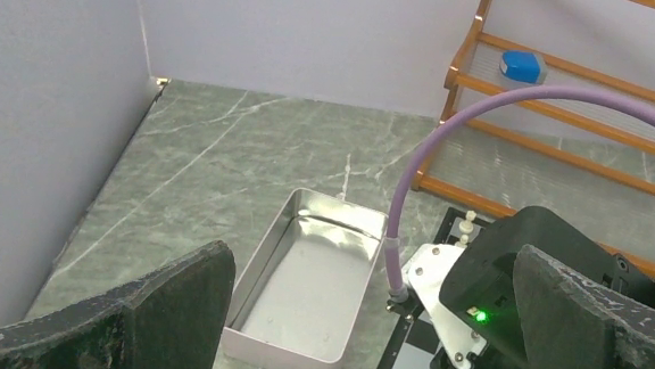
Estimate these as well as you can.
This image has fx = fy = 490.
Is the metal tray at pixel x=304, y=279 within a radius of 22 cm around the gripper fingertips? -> no
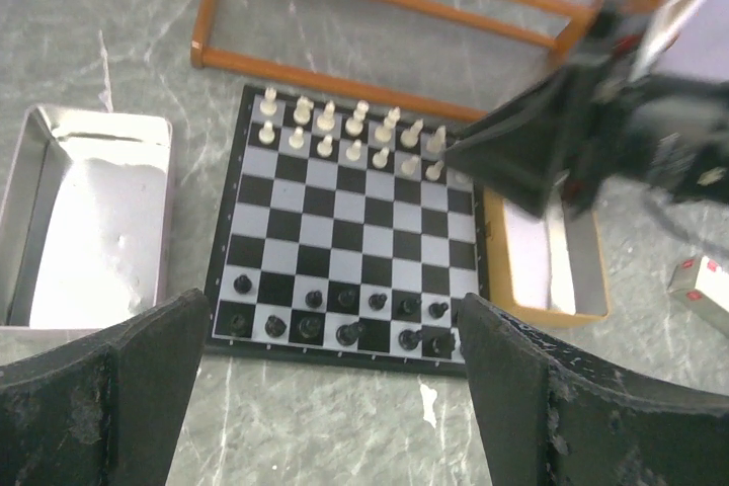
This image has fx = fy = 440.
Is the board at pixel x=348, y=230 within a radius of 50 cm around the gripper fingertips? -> yes
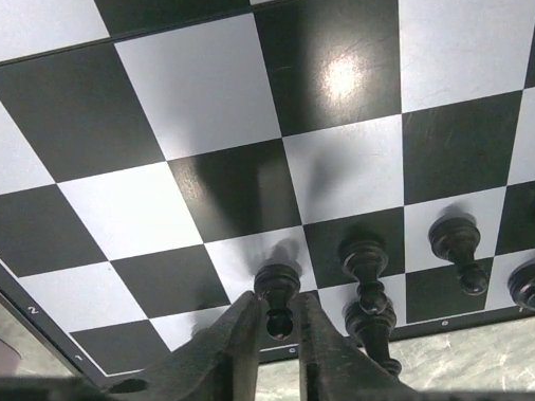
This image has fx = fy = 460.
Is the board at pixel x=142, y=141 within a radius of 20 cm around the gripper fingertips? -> yes
